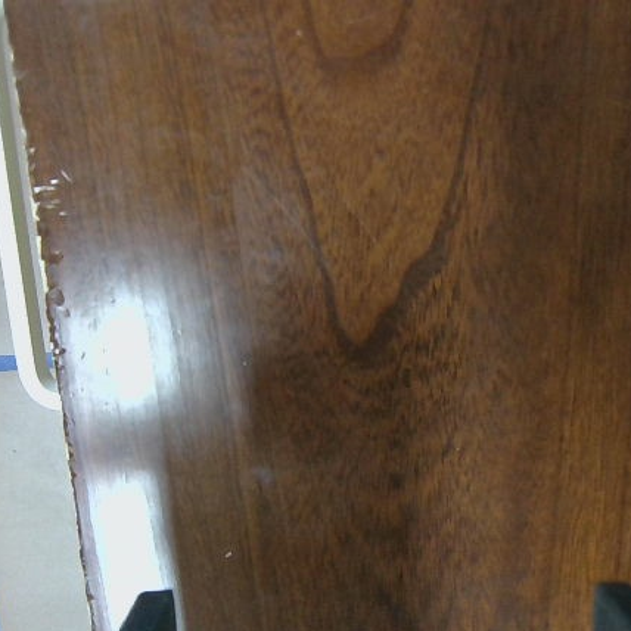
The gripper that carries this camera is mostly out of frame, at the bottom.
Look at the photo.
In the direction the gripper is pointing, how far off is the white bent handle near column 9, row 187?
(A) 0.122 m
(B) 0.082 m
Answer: (A) 0.122 m
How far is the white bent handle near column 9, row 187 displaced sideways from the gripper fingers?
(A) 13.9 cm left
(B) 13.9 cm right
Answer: (A) 13.9 cm left
